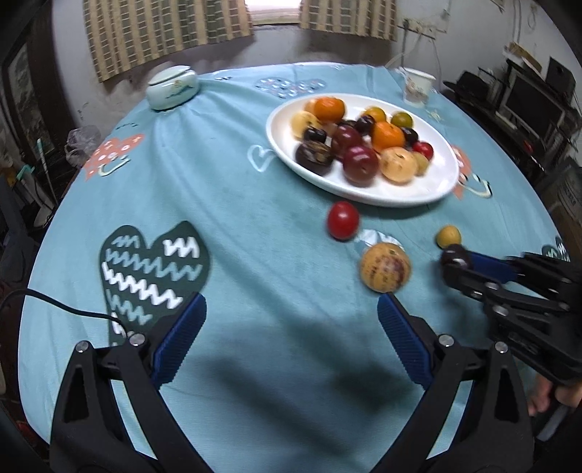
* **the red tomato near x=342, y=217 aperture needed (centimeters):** 3
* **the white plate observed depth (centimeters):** 22
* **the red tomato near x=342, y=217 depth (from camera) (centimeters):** 19
